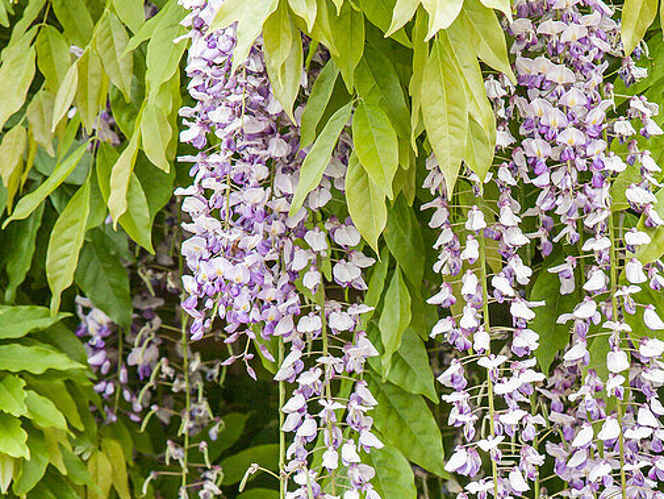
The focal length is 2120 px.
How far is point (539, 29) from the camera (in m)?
1.290
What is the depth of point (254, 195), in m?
1.325
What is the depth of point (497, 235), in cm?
131.4
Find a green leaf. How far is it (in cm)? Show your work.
Location: (445, 109)
Endpoints: (441, 38), (450, 192)
Span in the image = √((450 - 441)² + (192 - 38)²) = 154 px
Physical span ≈ 8.8 cm
Depth = focal length × physical span / span in the image = 2120 × 8.8 / 154 = 121.1 cm
